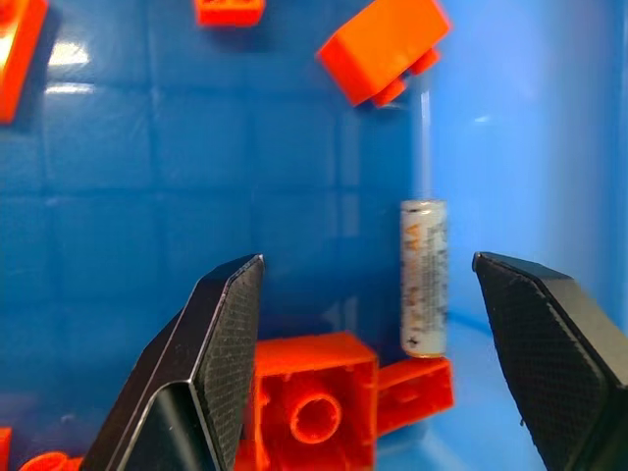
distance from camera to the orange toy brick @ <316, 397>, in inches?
Around 4.1 in.
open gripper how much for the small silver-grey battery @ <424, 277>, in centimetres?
Around 1.4 cm.
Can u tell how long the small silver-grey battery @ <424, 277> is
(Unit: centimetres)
Around 4.8 cm.
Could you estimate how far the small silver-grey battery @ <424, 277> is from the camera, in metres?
Around 0.117 m.
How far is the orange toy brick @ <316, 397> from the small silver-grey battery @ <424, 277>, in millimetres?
Around 47 mm.
